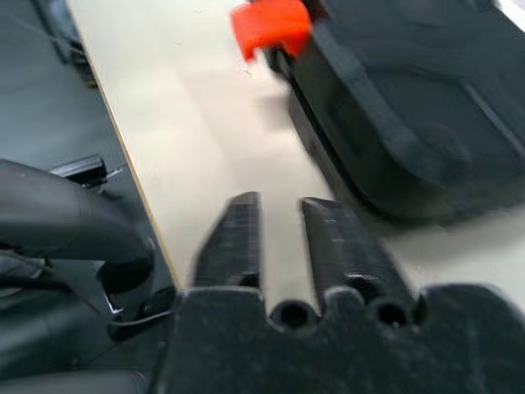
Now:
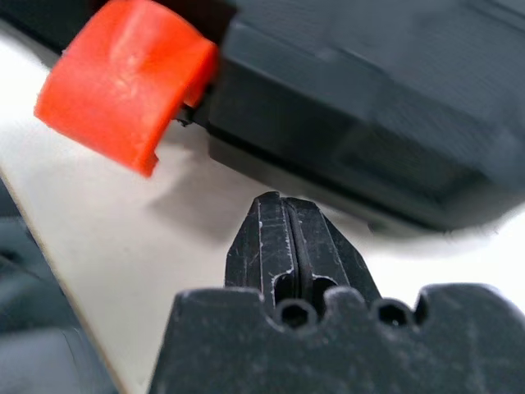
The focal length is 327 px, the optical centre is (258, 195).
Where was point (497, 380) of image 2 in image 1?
on the gripper
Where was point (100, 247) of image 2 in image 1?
hidden
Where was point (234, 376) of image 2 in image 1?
on the gripper
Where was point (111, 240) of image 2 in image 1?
hidden
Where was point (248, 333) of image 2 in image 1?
on the gripper
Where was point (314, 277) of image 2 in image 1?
on the gripper
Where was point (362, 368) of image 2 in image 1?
on the gripper
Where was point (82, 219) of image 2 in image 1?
hidden
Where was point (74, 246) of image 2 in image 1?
hidden
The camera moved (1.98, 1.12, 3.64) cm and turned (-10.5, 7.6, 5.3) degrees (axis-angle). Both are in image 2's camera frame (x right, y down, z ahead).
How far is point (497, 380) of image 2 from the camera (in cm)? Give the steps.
Match in image 1: it moves with the camera, so can't triangulate
Depth ≈ 4.1 cm
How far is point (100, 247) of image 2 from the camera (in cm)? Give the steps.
Match in image 1: hidden, so can't triangulate
Depth ≈ 11.0 cm
